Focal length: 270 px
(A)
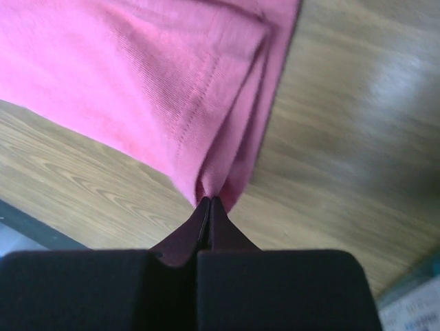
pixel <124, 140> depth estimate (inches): 7.2
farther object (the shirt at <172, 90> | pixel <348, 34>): shirt at <172, 90>
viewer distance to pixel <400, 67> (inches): 3.9
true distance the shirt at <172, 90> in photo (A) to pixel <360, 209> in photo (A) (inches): 4.7
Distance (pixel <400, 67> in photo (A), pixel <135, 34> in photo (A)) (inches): 4.5
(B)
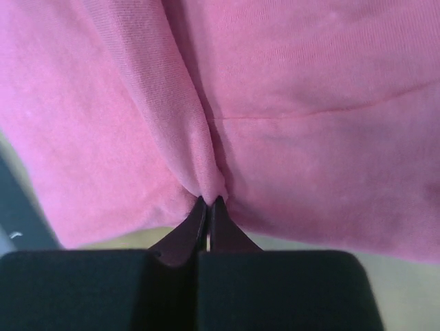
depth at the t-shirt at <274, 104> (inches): 4.9
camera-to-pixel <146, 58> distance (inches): 5.2
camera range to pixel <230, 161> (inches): 5.7
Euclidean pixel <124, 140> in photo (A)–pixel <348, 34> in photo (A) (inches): 5.7
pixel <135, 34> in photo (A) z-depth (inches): 5.0
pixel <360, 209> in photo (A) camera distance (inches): 5.9
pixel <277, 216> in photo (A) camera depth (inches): 7.2
